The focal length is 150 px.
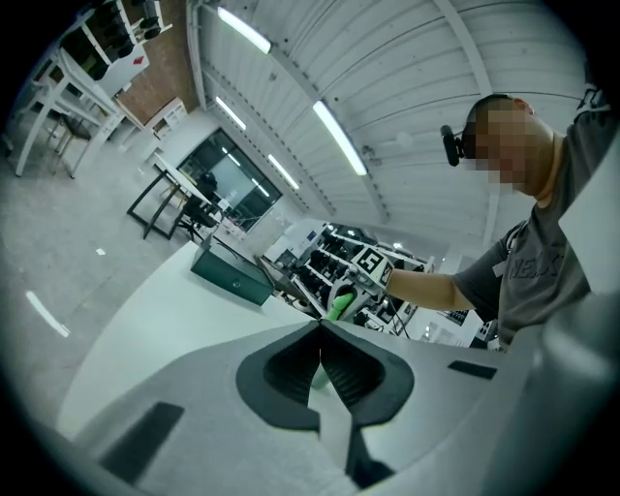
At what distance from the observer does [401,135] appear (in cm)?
120.1

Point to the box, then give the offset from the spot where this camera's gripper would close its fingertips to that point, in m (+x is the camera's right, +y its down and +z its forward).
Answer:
(233, 277), offset (-0.228, 0.026, 0.253)

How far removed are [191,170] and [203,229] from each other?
8.584ft

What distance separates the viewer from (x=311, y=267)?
2770 millimetres

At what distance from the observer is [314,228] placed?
16.037 feet

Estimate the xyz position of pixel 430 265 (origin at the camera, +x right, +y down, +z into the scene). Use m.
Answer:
(1.371, 0.213, 1.482)

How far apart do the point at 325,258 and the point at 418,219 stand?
193.1 cm

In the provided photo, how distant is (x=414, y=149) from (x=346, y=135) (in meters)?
0.91

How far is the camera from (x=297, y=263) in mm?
4917

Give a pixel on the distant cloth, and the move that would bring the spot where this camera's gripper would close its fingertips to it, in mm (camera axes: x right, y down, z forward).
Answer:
[340,305], offset (49, 77, 207)

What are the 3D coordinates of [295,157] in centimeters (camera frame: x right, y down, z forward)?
(-51.8, -240.6, 350.3)

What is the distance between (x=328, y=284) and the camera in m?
2.28

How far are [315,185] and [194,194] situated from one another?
332.3 cm

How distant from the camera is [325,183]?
3.67m

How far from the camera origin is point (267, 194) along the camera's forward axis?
4.74m

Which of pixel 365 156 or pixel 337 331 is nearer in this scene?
pixel 337 331

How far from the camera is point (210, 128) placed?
3.31 metres

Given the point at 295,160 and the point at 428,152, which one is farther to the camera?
the point at 295,160

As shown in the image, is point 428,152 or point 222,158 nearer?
point 428,152
